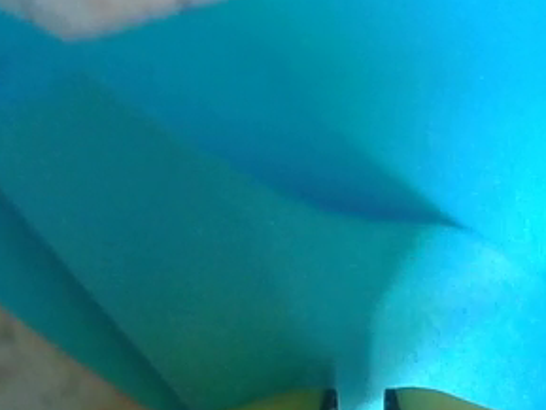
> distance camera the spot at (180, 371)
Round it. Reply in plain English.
About 8 centimetres.
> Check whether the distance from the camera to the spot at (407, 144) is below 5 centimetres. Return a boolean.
False
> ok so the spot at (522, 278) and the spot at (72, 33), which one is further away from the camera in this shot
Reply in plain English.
The spot at (522, 278) sits farther back.
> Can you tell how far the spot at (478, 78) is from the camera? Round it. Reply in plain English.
Looks like 8 centimetres.
